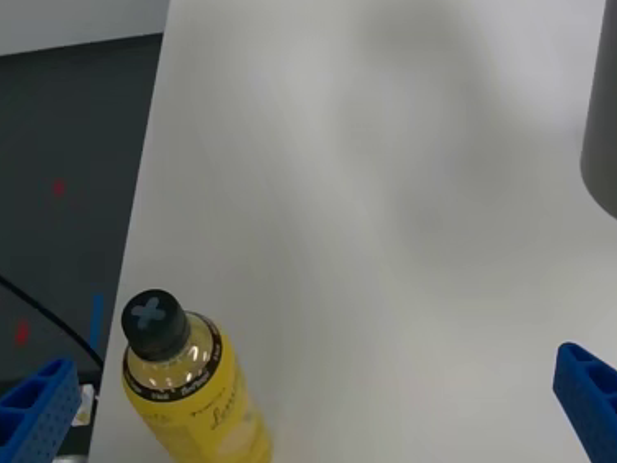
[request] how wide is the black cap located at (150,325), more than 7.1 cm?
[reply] no
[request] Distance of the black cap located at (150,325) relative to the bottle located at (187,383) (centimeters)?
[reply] They're about 4.2 cm apart.
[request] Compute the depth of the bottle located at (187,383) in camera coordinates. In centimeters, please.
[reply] That's 33.7 cm.
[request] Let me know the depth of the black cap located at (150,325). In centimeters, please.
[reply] It's about 31.9 cm away.
